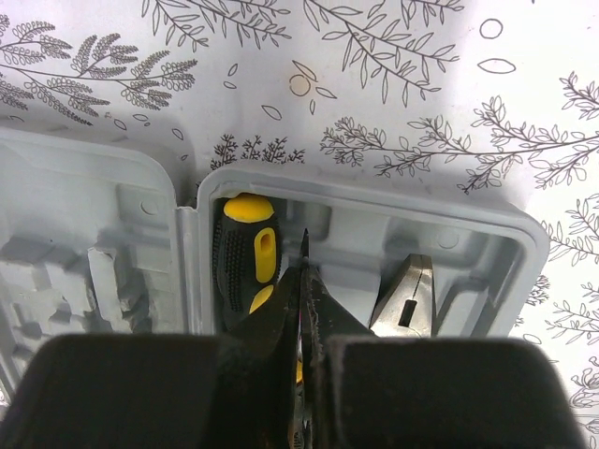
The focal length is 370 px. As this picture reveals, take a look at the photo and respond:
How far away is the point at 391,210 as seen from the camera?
0.132m

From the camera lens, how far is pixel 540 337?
6.41 inches

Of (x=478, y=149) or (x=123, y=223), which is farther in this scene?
(x=123, y=223)

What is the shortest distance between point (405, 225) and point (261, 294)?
64mm

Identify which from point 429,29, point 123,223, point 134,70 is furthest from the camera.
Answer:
point 123,223

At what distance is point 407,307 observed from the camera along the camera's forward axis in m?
0.148

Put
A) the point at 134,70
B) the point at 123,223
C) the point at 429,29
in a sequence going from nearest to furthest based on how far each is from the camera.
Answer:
the point at 429,29, the point at 134,70, the point at 123,223

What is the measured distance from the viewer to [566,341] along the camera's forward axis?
16.2cm

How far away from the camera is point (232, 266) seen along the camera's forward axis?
14.4 cm

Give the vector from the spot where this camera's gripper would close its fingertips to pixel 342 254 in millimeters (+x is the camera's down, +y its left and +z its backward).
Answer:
(-8, -17, -6)

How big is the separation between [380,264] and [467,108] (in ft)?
0.221

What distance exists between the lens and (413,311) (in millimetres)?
148

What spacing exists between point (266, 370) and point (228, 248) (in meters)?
0.100

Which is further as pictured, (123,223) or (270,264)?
(123,223)

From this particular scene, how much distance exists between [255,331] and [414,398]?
56mm

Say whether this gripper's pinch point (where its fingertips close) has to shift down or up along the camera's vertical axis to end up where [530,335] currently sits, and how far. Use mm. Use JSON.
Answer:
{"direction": "down", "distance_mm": 29}

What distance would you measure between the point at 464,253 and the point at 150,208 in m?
0.138

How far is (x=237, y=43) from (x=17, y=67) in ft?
0.295

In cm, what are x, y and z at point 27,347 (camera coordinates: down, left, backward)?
(7.3, 17.0, -22.3)

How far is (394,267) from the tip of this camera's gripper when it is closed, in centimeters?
3.9

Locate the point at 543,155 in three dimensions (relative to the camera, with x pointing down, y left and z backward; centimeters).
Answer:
(-2.5, -8.3, -12.5)

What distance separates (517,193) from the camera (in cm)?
13.3

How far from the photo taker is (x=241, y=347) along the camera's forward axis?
34 mm

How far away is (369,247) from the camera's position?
15.0 centimetres

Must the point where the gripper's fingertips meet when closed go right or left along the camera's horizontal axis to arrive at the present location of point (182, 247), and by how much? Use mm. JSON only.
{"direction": "left", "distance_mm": 52}

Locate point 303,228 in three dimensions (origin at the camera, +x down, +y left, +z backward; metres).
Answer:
(0.000, 0.000, -0.156)
